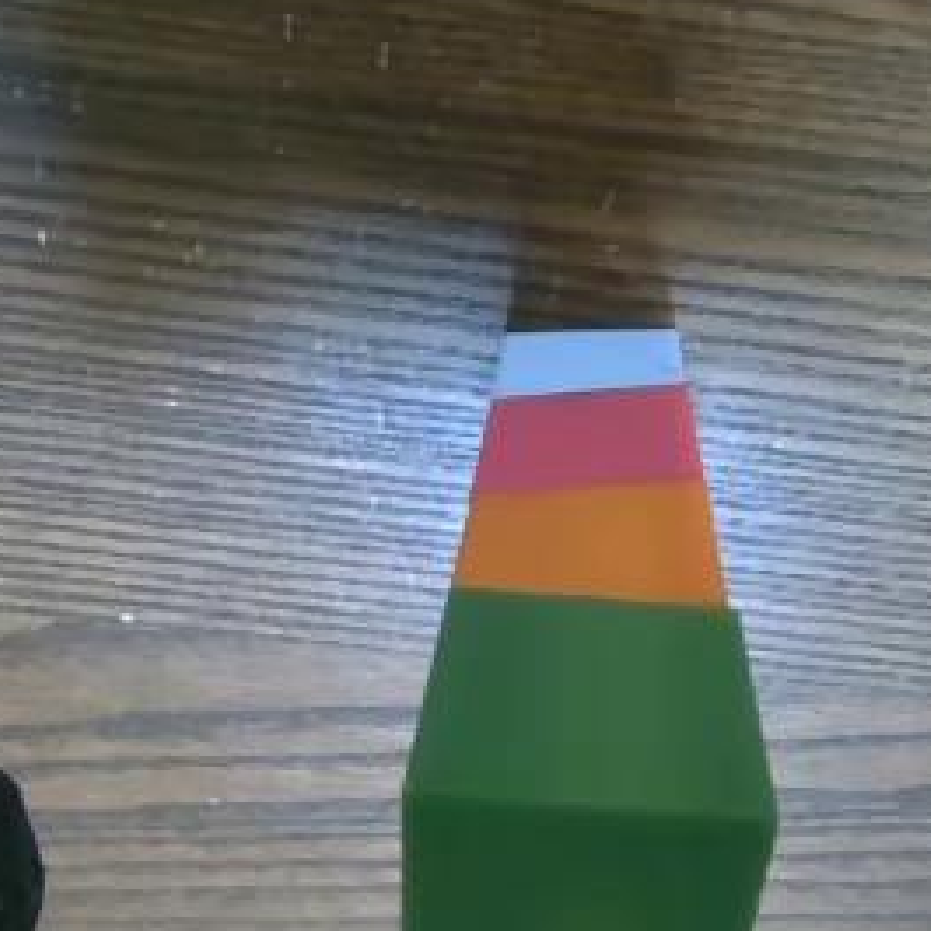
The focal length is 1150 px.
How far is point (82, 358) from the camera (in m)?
0.173
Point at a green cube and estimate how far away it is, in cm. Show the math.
Position in the image: (586, 778)
Edge pixels: (407, 811), (771, 836)
Size in pixels = sqrt((771 - 407)**2 + (836 - 811)**2) = 365 px
True size ~ 2.5 cm
Depth = focal length * true size / size in pixels = 1150 * 2.5 / 365 = 7.9 cm
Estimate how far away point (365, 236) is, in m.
0.165
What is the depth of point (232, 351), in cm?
17.3
